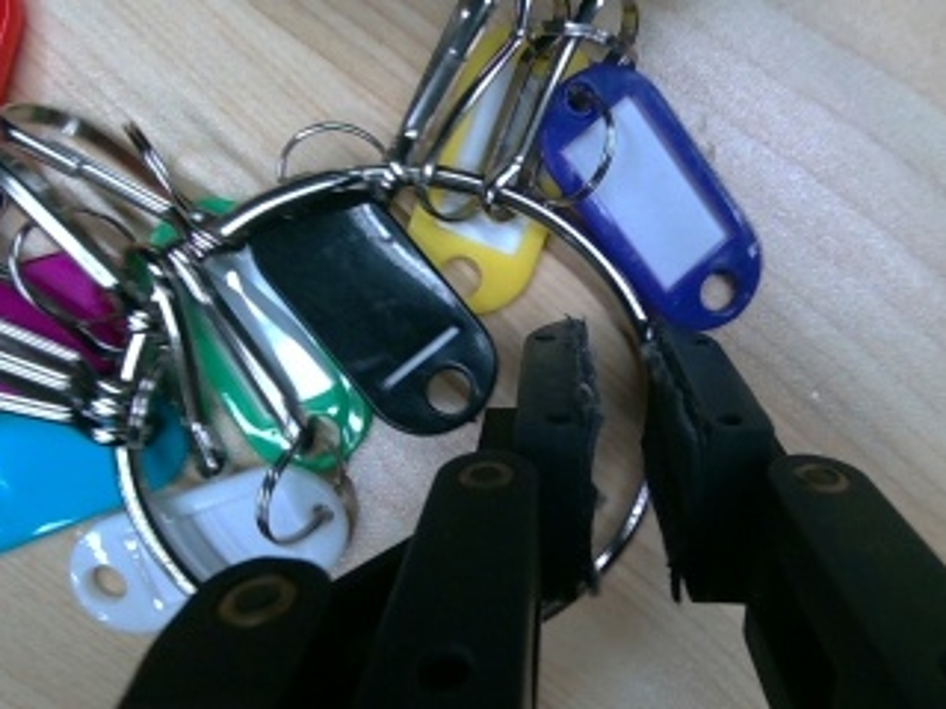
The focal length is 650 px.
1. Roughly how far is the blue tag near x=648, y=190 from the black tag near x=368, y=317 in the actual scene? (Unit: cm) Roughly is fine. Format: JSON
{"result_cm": 5}
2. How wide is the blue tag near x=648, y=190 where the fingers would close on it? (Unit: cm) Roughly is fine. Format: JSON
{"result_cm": 2}
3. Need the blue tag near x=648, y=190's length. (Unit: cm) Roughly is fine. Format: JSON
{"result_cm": 5}
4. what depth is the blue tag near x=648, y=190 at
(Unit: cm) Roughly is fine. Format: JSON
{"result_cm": 10}
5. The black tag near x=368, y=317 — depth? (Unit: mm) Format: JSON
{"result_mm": 98}
